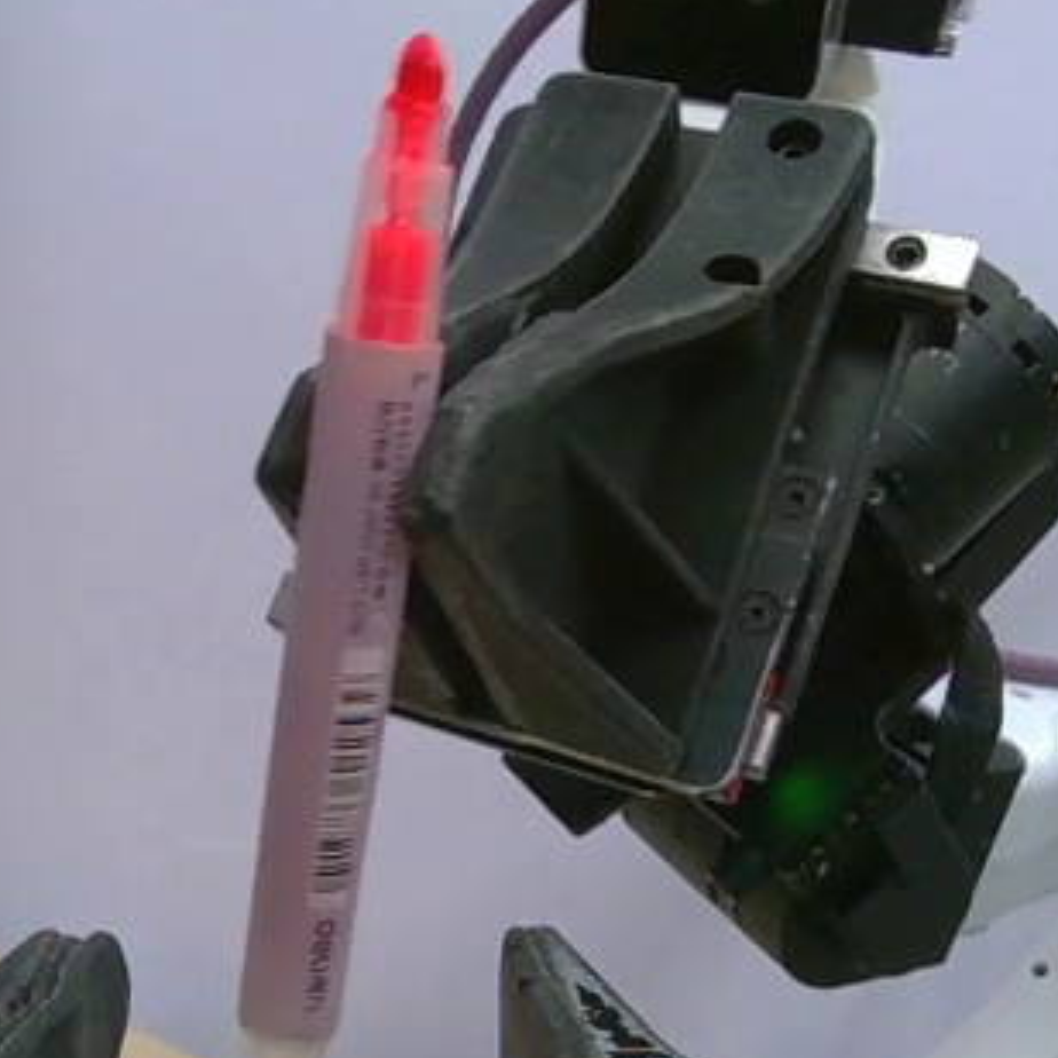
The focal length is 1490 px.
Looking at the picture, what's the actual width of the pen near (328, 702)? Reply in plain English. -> Somewhere near 0.010 m.
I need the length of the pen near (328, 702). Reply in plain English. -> Around 0.100 m, longest side.
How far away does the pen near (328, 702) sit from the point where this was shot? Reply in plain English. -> 0.144 m.
